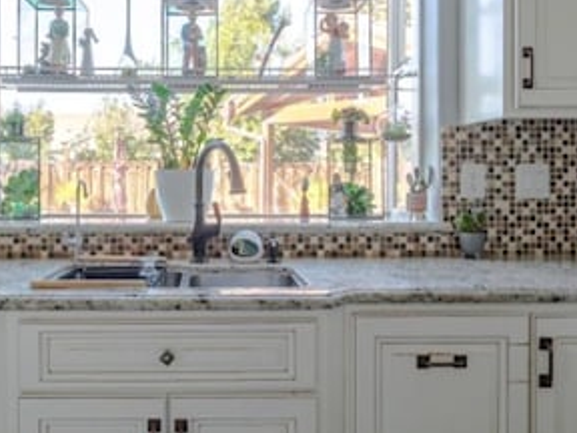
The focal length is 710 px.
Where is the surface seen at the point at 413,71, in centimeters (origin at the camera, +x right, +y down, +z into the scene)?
(45, -54, 271)

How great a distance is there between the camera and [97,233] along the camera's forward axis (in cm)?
242

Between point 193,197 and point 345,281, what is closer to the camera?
point 345,281

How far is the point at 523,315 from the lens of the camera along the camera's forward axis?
1973mm

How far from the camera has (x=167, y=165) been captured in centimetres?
253

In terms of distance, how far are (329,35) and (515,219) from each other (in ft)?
3.10

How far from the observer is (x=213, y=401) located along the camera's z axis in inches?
71.4

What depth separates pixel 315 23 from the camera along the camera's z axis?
8.94 ft

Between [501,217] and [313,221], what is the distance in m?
0.65

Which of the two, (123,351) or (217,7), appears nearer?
(123,351)

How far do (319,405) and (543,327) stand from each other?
618 millimetres

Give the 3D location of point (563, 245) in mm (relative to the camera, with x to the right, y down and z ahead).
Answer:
(949, 97, 2677)

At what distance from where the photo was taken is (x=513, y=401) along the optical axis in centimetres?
197

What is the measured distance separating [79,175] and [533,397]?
166 centimetres

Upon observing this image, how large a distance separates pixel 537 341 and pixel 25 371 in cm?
132

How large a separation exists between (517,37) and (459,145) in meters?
0.49

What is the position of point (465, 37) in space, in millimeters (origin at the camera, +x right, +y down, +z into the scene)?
(600, -622, 2543)

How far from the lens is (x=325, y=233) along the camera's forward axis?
2.55m

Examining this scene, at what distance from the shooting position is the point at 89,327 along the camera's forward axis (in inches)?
69.7

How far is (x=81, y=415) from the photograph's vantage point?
1767 millimetres

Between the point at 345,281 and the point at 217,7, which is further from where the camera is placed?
the point at 217,7
